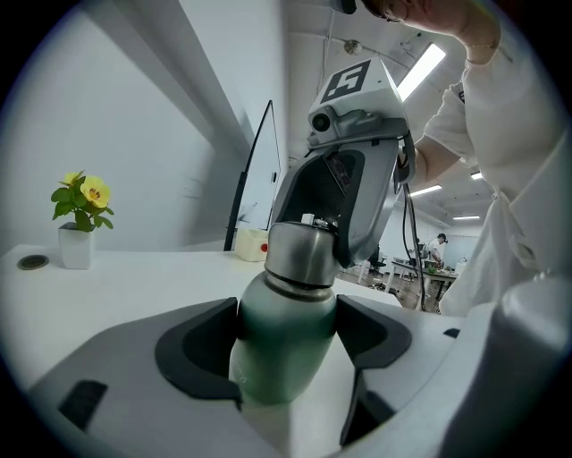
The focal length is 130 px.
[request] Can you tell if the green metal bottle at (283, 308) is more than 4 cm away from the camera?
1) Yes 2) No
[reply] 1
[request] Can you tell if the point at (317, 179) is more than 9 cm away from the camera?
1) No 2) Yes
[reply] 2
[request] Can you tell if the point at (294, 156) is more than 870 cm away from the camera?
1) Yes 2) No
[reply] 2
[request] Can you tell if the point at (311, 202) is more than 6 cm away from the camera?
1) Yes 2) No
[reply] 1
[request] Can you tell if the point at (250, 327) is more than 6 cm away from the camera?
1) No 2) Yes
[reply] 2
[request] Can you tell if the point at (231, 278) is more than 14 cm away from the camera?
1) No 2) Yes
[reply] 2
